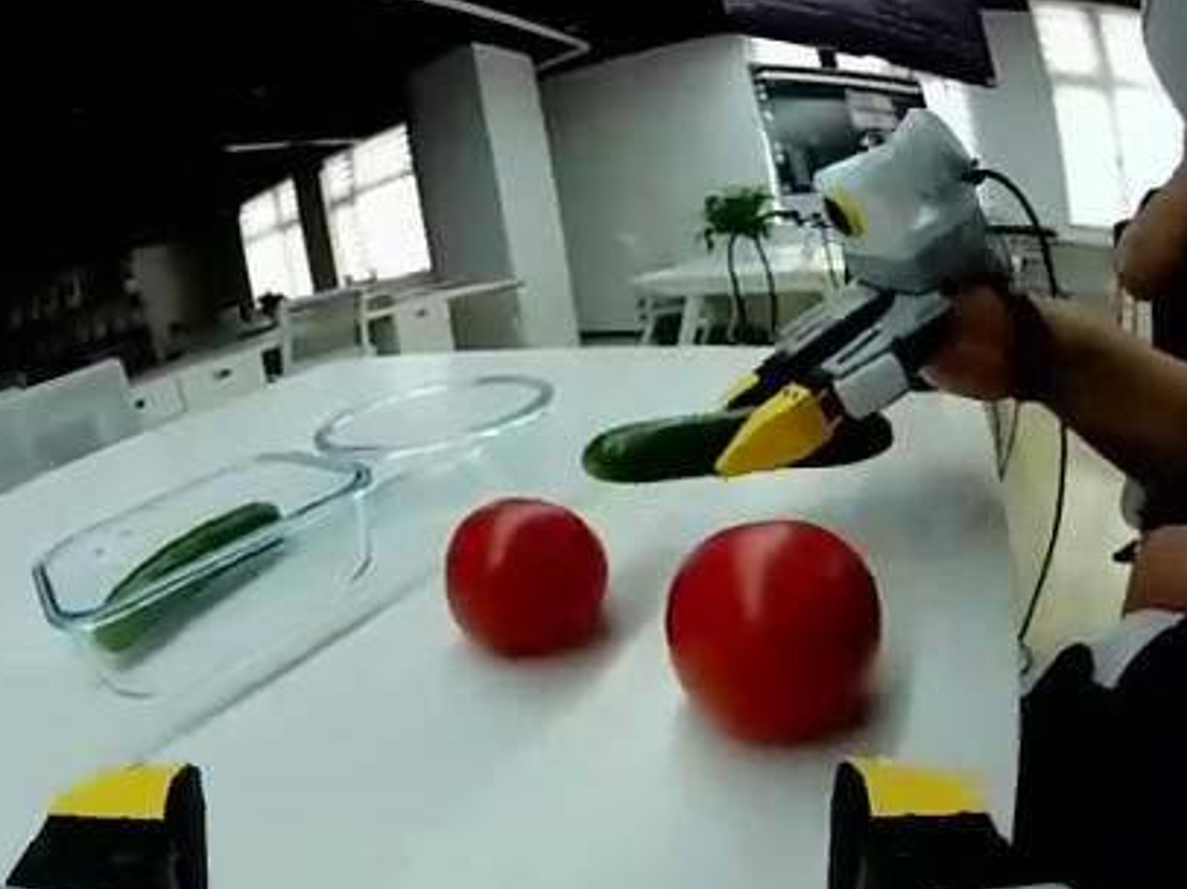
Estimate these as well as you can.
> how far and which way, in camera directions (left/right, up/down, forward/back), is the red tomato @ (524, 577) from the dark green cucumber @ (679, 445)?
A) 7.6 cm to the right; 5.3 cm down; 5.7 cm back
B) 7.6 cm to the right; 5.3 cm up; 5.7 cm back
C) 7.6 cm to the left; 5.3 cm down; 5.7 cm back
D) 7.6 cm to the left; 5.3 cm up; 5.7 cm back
C
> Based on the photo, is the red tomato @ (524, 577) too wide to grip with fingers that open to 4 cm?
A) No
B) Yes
B
